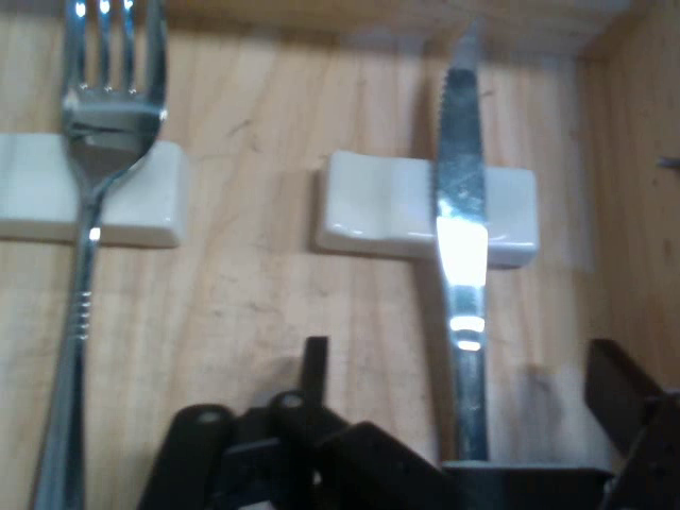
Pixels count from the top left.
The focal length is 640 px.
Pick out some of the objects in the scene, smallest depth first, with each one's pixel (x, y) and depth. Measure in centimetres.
1. white ceramic cutlery rest: [38, 188], 20.4 cm
2. silver fork: [107, 131], 20.5 cm
3. silver table knife: [461, 232], 21.4 cm
4. white ceramic cutlery rest: [371, 204], 21.6 cm

